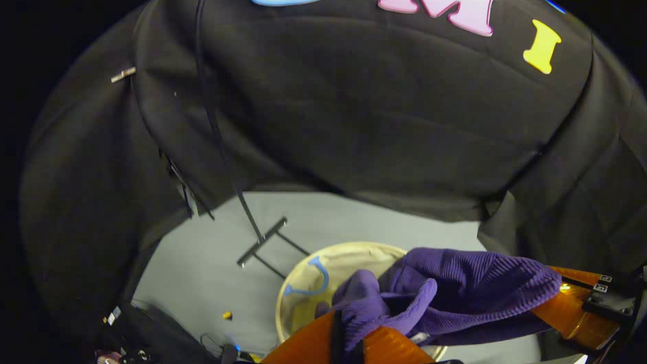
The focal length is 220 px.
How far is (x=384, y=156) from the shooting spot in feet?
2.593

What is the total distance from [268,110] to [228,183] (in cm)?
47.6

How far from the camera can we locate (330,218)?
0.992m

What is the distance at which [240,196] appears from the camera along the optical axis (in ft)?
2.434

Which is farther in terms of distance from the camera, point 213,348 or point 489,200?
point 489,200

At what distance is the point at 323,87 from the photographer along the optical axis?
2.050ft

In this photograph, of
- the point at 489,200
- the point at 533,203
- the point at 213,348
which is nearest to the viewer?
the point at 213,348

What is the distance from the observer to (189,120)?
74.9 cm

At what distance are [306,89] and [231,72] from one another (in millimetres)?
263

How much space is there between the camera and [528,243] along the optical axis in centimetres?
65.9

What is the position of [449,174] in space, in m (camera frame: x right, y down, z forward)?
(0.497, -0.049, 0.775)

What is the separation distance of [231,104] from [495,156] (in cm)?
99.5

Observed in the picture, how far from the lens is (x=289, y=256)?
839 millimetres

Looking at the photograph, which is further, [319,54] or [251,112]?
[251,112]

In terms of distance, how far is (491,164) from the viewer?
0.688m

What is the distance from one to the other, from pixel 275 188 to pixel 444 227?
845mm

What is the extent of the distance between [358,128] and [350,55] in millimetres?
285

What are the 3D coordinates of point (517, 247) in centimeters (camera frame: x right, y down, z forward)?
(93.4, 32.4, 71.1)

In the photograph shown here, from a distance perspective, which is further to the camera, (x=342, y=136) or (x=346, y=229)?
(x=346, y=229)

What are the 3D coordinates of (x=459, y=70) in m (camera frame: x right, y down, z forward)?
(0.364, -0.377, 0.462)

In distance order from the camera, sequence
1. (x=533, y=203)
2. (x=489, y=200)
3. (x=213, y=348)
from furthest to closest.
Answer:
1. (x=489, y=200)
2. (x=533, y=203)
3. (x=213, y=348)

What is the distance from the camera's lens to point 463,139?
0.642 m

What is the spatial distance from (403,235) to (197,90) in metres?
1.091
